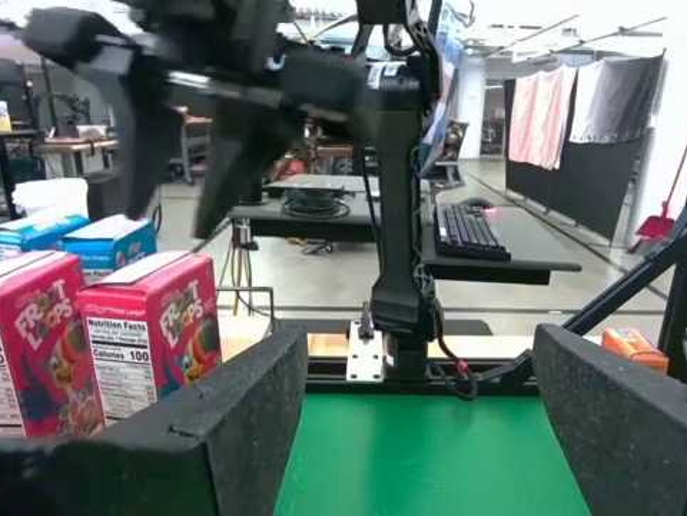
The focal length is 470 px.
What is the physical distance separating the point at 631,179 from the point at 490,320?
2522mm

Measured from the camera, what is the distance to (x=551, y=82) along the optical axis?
16.453 ft

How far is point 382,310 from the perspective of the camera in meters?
0.571

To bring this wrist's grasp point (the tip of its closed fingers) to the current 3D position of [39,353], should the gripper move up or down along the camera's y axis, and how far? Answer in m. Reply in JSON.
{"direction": "down", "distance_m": 0.035}

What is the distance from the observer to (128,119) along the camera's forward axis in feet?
0.835

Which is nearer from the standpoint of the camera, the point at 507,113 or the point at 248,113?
the point at 248,113

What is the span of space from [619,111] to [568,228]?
123.2 centimetres

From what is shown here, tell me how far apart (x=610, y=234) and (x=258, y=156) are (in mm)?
4724

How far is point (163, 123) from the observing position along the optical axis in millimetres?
280

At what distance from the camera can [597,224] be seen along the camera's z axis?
14.408 ft

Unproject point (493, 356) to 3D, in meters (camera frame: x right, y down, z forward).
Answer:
(0.230, 0.150, 0.693)

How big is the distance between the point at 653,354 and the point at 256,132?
0.465 meters

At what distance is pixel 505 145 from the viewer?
561.6 cm

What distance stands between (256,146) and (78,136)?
483.0cm

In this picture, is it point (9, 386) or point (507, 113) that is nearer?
point (9, 386)

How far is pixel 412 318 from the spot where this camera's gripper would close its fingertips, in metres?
0.463

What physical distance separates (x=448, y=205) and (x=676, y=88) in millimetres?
3595

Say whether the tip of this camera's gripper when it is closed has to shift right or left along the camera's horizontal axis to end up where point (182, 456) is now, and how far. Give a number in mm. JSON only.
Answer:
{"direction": "left", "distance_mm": 38}

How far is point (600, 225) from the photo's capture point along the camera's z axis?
434.7cm

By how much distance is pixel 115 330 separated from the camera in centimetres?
25.3

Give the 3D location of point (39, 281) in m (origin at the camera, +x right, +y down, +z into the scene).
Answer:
(-0.174, 0.014, 0.278)

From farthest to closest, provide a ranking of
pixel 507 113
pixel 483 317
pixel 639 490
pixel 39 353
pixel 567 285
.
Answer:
pixel 507 113 → pixel 567 285 → pixel 483 317 → pixel 39 353 → pixel 639 490

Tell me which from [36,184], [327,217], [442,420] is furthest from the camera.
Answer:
[36,184]

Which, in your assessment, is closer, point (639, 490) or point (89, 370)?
point (639, 490)

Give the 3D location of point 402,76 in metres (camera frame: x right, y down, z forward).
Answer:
(0.058, -0.174, 0.443)

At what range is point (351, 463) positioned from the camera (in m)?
0.494

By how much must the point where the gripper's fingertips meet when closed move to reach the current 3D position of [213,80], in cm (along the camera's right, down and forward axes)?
(-8.9, -11.6, 15.0)
